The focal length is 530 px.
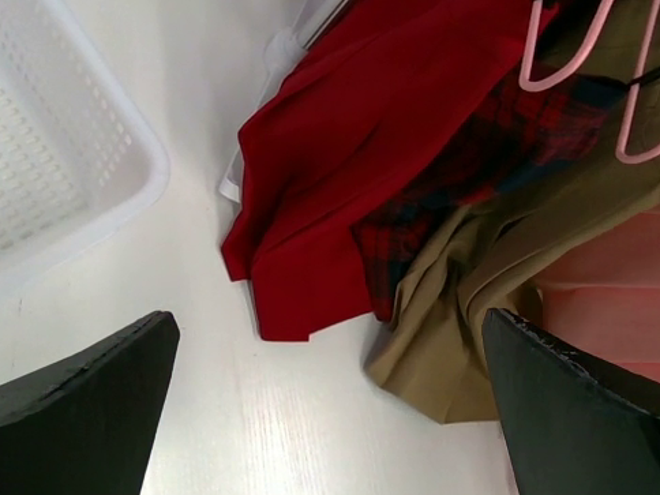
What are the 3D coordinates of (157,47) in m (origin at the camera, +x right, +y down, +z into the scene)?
(-0.169, -0.196, 0.525)

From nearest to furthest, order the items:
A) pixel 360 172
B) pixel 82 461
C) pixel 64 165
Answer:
pixel 82 461
pixel 360 172
pixel 64 165

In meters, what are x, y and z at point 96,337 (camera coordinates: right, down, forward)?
(-0.191, 0.074, 0.435)

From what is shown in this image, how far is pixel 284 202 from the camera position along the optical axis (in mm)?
498

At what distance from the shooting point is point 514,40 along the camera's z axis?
28.3 centimetres

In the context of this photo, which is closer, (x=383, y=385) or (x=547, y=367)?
(x=547, y=367)

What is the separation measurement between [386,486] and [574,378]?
467mm

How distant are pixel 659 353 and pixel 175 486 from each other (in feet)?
1.54

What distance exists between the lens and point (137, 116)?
39.0 centimetres

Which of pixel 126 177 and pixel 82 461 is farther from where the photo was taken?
pixel 126 177

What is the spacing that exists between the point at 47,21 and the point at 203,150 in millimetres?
168

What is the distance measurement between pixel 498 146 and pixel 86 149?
1.089ft

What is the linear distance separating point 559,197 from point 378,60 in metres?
0.19

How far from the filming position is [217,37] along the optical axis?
55.9 cm

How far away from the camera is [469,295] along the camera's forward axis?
49.9 cm

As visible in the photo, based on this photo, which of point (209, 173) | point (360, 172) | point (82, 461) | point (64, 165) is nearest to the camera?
point (82, 461)

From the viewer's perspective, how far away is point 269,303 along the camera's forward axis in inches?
19.43

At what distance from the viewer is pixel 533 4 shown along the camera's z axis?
266 millimetres

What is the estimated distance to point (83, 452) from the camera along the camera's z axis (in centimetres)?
9.5

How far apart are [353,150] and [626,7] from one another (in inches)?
10.06

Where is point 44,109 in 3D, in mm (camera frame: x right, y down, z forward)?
(-241, -116, 450)

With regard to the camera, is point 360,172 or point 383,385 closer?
point 360,172

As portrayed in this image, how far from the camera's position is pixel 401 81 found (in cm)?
35.0
